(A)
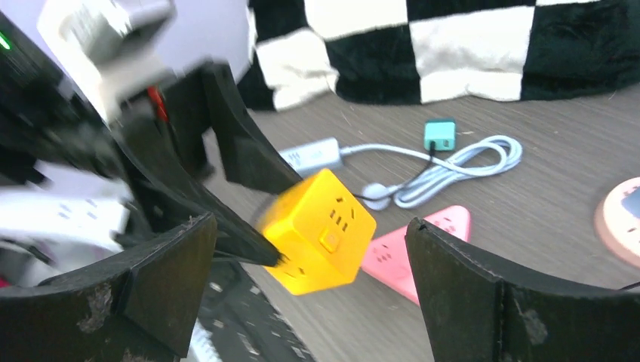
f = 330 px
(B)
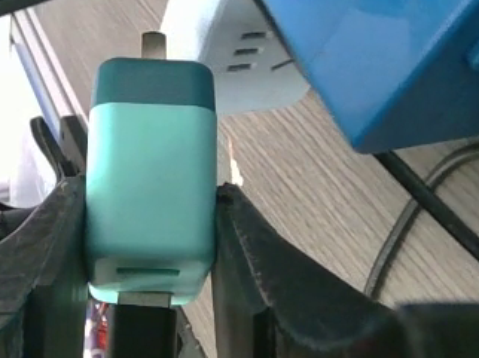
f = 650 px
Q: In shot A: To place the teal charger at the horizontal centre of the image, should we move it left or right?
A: left
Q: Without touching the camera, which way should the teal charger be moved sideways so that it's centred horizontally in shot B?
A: right
